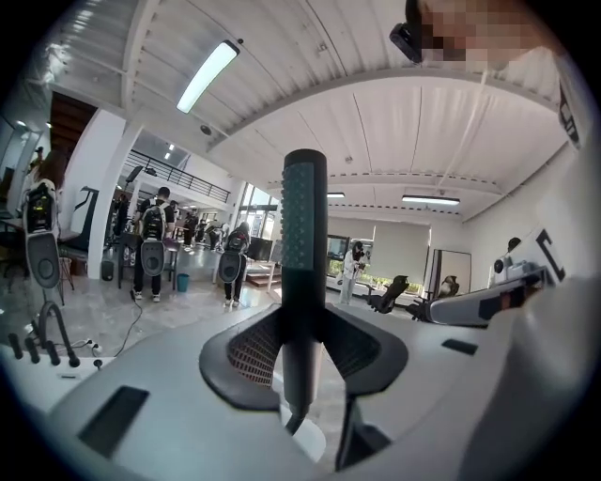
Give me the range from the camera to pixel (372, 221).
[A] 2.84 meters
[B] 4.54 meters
B
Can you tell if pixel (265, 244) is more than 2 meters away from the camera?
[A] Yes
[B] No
A
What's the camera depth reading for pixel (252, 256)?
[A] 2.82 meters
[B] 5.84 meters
A
